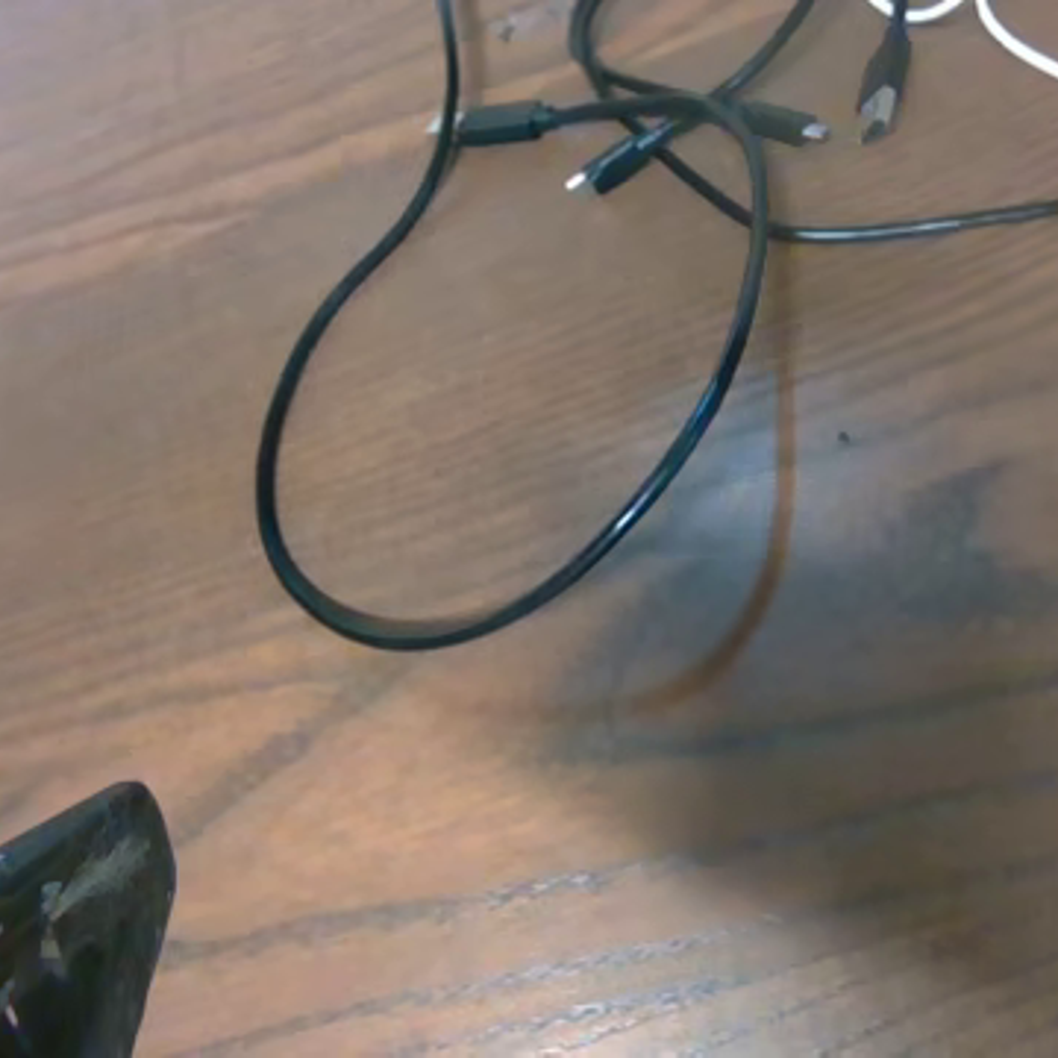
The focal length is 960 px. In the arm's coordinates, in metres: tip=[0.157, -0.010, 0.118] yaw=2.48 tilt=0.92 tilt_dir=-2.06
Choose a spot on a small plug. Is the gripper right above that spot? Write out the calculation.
Small plug: pixel (883, 83)
Spot straight below the gripper: (747, 948)
Gap right in the picture ≈ 0.056 m
Gap up in the picture ≈ 0.235 m
Picture right, in the arm's axes = (cos(yaw), sin(yaw)) = (cos(2.48), sin(2.48)) = (-0.789, 0.614)
Picture up, in the arm's axes = (-sin(yaw), cos(yaw)) = (-0.614, -0.789)
Move = gap right × picture right + gap up × picture up = 0.056 × (-0.789, 0.614) + 0.235 × (-0.614, -0.789) = (-0.188, -0.151) m
Target = tip + move = (0.157, -0.010) + (-0.188, -0.151) = (-0.031, -0.161) m
Distance to move = √((-0.188)² + (-0.151)²) = 0.241 m
Lined up (within 0.02 m)? 0.241 ≥ 0.02, so no
